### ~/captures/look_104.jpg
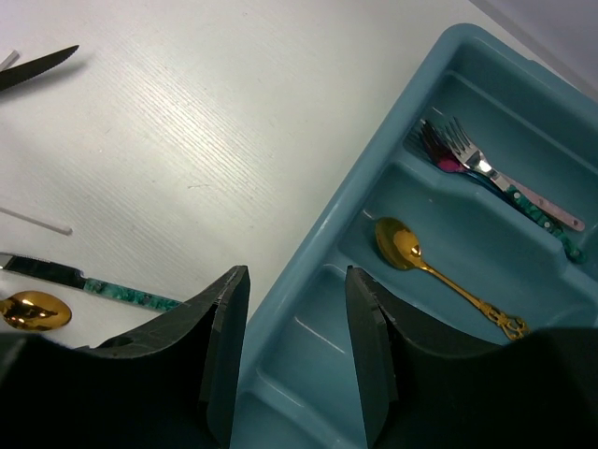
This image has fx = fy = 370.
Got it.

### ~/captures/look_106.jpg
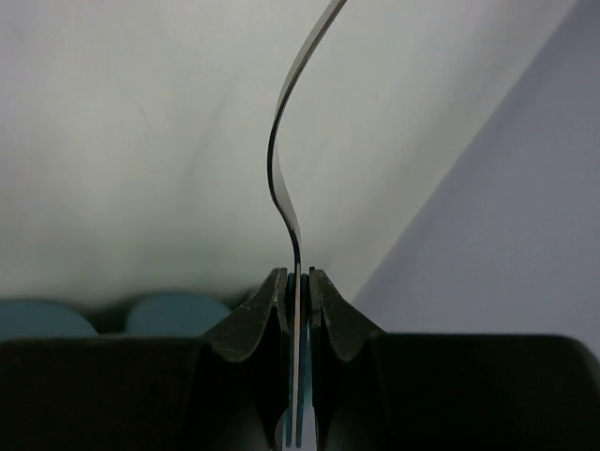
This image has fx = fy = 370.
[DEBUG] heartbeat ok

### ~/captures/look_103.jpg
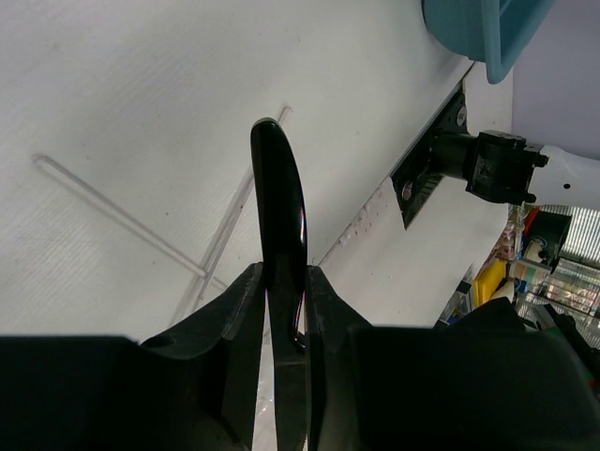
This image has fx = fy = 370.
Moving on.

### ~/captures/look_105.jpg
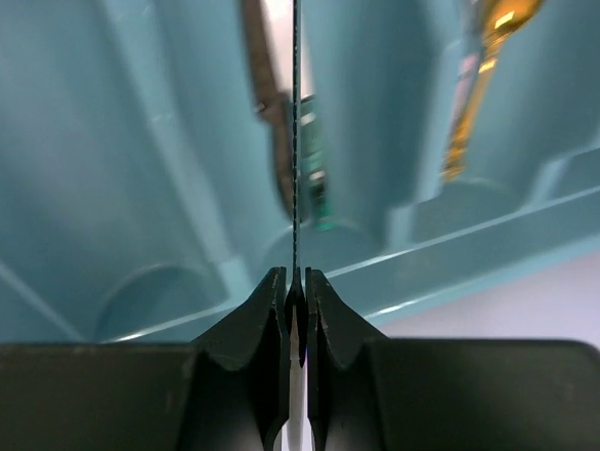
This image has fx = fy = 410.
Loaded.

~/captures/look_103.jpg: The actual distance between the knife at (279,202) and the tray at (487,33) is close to 0.357 metres.
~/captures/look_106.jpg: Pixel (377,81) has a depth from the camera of 0.335 metres.
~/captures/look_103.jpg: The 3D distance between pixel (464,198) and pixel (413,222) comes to 0.202 metres.
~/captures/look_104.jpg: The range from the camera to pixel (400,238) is 0.361 metres.
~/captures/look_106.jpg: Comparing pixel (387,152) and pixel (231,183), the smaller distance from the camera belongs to pixel (231,183).
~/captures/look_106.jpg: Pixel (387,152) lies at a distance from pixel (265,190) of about 0.154 metres.
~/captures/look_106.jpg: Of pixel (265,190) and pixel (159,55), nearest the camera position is pixel (159,55).
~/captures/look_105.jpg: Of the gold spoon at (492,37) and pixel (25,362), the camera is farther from the gold spoon at (492,37).
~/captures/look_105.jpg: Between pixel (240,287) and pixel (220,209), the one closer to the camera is pixel (220,209).
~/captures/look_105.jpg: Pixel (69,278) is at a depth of 0.251 metres.
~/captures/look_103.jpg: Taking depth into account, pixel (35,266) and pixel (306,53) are 0.262 metres apart.
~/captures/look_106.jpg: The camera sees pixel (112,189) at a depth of 0.253 metres.
